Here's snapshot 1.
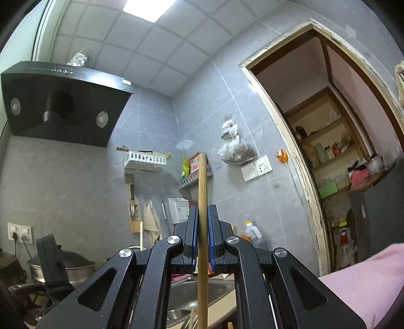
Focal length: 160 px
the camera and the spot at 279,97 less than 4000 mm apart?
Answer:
Yes.
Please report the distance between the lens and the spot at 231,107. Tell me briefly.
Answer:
956 mm, roughly.
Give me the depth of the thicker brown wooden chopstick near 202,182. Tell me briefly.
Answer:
It's roughly 133 mm from the lens.
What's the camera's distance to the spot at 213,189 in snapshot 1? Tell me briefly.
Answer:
About 1003 mm.
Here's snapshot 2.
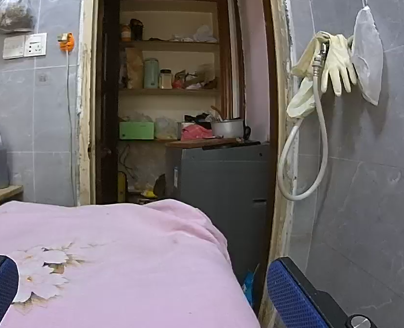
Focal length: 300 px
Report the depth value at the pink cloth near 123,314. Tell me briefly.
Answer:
266 mm.
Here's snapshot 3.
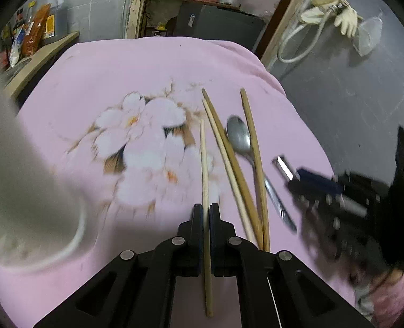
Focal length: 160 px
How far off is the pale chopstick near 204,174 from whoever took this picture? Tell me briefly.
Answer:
145 mm from the camera.
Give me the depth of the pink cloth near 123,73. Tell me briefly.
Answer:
Maybe 192 mm.
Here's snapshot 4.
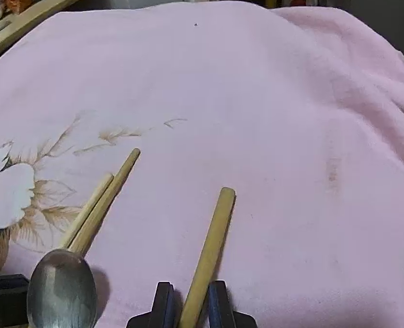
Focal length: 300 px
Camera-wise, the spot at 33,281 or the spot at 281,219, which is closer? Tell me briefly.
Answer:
The spot at 33,281, I think.
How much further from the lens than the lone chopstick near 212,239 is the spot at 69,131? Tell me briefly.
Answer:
It's 64 mm deeper.
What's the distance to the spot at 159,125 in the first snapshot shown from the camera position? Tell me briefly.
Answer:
I'd say 1221 mm.
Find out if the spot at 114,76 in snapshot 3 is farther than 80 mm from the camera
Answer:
Yes.
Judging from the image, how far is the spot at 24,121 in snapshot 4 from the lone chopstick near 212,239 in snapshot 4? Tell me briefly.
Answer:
It comes to 183 mm.
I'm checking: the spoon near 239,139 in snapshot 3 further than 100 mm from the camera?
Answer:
Yes.
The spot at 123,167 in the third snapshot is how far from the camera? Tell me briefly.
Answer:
About 124 mm.
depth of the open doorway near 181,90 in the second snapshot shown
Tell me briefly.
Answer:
Roughly 2232 mm.
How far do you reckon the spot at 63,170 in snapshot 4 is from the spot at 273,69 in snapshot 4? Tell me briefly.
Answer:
Straight line: 160 mm.
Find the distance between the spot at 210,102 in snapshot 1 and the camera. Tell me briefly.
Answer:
Around 1100 mm.
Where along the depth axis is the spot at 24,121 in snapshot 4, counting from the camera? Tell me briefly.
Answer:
208 mm, roughly.
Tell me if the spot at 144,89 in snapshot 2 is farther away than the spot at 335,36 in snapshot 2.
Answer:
Yes.
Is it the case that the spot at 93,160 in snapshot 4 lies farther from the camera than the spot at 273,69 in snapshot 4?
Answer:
No.
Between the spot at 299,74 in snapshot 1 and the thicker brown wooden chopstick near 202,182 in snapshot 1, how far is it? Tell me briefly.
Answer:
Approximately 2066 mm.
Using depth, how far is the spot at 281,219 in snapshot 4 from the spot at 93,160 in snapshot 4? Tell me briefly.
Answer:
Estimated: 113 mm.
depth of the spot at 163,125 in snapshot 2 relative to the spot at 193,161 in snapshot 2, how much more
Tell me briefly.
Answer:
Looks like 874 mm.
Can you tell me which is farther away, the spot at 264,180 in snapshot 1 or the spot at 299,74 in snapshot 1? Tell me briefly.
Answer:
Looks like the spot at 299,74 in snapshot 1.
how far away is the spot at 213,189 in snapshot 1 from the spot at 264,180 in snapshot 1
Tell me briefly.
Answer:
It's about 360 mm.
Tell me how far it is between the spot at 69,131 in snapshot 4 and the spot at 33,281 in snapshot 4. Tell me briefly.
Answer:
Best guess: 115 mm.
